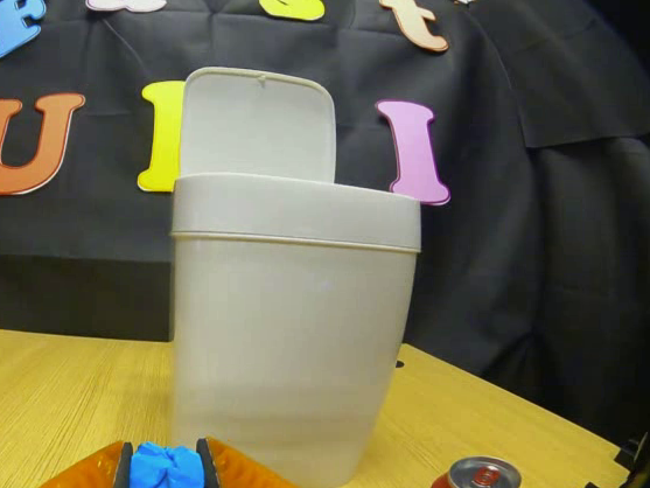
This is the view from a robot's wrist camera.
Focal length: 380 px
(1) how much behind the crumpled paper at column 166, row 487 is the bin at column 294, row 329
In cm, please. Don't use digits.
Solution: Fourteen centimetres.
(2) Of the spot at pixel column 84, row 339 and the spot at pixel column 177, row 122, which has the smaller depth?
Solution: The spot at pixel column 84, row 339.
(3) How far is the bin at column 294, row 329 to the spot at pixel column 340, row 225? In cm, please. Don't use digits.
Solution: Eight centimetres.
